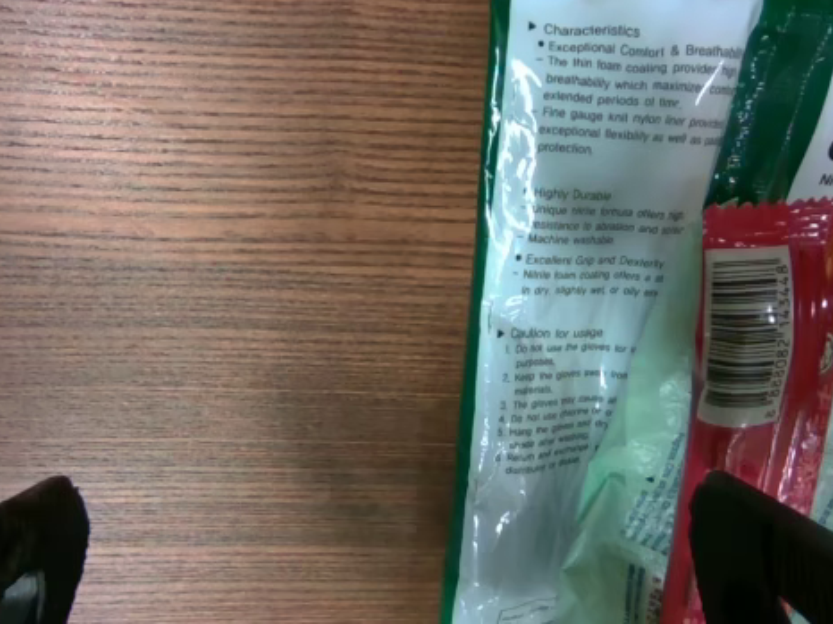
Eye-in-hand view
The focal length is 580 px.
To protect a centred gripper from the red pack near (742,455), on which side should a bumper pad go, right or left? right
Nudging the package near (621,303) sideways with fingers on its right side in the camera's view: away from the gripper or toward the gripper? toward the gripper
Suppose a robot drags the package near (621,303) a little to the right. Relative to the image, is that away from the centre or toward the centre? away from the centre
